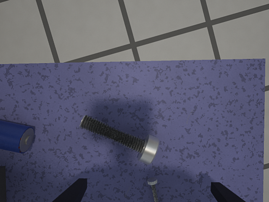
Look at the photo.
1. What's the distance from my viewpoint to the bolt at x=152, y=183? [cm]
13.6 centimeters
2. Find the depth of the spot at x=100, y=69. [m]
0.139 meters
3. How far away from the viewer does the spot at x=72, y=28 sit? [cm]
13.7 centimeters
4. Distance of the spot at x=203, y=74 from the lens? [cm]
13.9 centimeters
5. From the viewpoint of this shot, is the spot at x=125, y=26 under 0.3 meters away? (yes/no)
yes
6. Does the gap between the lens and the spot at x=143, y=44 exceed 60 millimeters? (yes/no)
yes
